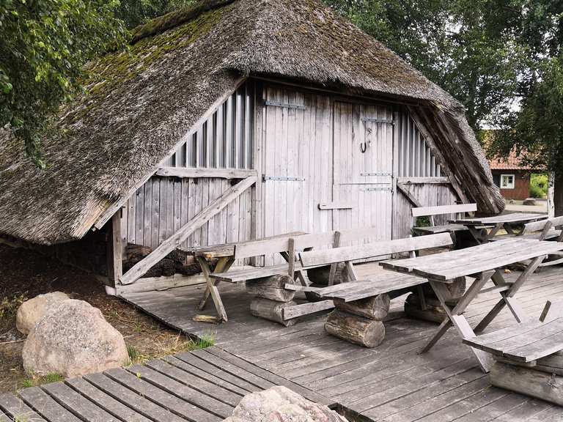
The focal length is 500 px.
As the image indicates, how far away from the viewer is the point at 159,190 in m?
6.70

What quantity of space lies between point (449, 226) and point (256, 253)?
5.19 metres

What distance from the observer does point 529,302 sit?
6.25m

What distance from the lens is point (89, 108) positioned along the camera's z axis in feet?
26.9

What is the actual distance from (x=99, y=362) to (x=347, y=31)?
7312 millimetres

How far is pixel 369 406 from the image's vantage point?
3.42 m

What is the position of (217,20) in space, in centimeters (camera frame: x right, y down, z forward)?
(-108, -322, 840)

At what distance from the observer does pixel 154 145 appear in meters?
5.71

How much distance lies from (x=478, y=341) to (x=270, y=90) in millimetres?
5057

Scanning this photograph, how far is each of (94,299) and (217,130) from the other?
9.24 ft

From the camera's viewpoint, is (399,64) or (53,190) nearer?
(53,190)

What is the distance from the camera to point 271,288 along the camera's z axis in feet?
17.3

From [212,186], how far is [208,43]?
2.16m

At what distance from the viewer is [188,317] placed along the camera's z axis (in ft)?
18.1

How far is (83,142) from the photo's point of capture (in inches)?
274

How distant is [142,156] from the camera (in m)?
5.61

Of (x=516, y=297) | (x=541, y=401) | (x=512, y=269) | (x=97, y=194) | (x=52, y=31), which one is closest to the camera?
(x=541, y=401)

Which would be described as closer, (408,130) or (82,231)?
(82,231)

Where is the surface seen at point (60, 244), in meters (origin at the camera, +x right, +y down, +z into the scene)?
(-3.55, 0.54, 8.00)

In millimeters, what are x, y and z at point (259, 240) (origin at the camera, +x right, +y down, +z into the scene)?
(-255, 339, 5695)

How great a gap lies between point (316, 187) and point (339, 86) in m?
1.67

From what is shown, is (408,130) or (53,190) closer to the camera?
(53,190)

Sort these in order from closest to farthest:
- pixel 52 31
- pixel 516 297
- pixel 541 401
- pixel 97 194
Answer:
1. pixel 541 401
2. pixel 52 31
3. pixel 97 194
4. pixel 516 297
